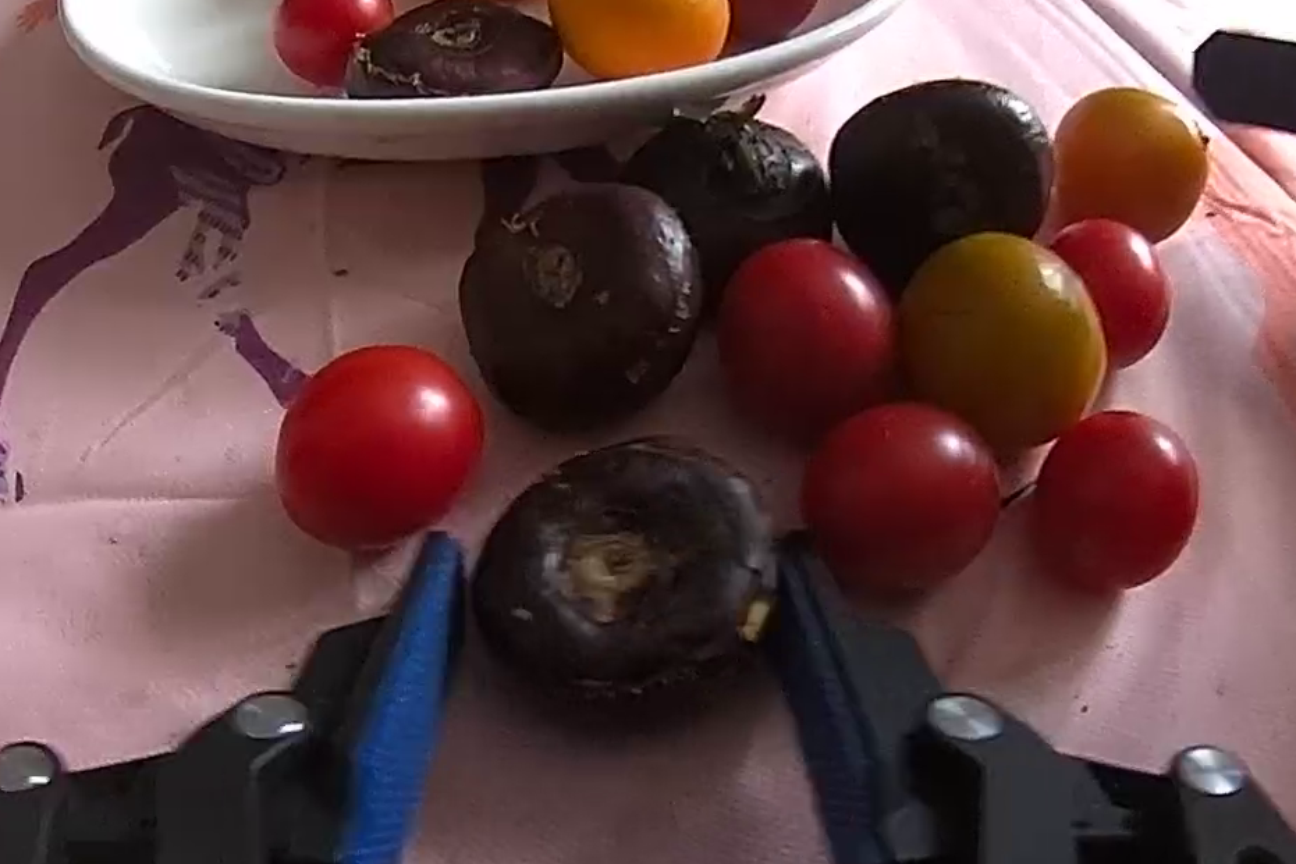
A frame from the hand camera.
Shove the red tomato @ [382, 437] toward the dark round fruit @ [582, 292]: does it go right or left in this picture?
right

Making a two-panel strip of the red tomato @ [382, 437] and the dark round fruit @ [582, 292] arranged as they are in the photo, which panel goes on the left, the dark round fruit @ [582, 292] or the red tomato @ [382, 437]?
the red tomato

To drag the white ceramic plate @ [164, 4] toward the centre of the photo, which way should it be pulled, right or left?
right

